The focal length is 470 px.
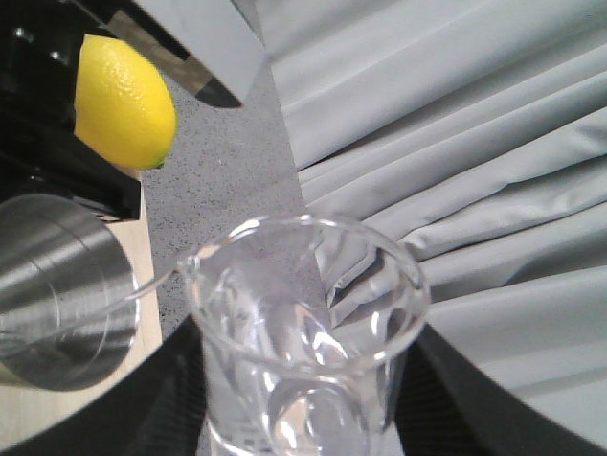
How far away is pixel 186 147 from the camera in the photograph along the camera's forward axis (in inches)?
17.59

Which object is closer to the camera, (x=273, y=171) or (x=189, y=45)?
(x=189, y=45)

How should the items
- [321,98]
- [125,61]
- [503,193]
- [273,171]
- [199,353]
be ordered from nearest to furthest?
[199,353] → [125,61] → [503,193] → [273,171] → [321,98]

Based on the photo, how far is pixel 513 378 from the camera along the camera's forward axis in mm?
535

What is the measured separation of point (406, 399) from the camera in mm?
101

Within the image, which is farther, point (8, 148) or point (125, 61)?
point (125, 61)

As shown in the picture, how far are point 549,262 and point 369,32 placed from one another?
40.6cm

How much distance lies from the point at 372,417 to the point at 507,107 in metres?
0.518

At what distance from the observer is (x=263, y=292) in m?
0.118

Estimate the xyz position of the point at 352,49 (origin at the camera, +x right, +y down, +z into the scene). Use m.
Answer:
(0.072, -0.262, 0.684)

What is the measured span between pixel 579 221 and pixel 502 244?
0.255 ft

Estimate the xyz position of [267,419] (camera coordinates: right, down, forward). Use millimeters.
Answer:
(-8, 40, 100)

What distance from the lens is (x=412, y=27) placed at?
0.648 m

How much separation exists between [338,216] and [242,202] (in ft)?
0.556

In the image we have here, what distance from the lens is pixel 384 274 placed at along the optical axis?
13.2 cm

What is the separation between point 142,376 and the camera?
3.30 inches

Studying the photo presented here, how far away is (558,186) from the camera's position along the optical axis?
51.7 centimetres

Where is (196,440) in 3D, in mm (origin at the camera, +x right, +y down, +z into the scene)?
(-22, 43, 98)

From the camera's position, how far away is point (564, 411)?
1.685 ft

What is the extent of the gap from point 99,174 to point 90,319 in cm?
7.6

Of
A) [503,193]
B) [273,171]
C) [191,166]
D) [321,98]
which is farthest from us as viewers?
[321,98]

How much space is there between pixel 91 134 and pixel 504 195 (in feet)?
1.416

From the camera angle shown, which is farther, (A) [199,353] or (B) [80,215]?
(B) [80,215]
